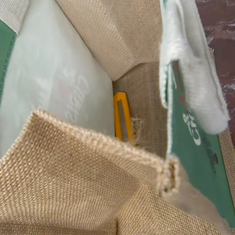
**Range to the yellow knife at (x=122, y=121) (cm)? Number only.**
36.7

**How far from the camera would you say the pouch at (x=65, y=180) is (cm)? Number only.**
16.5

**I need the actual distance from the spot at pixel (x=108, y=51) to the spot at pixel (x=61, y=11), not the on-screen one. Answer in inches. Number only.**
2.8

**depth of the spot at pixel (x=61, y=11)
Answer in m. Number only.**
0.283

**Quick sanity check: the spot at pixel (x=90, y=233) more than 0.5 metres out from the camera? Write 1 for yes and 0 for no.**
0

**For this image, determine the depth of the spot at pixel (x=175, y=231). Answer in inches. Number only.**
10.3

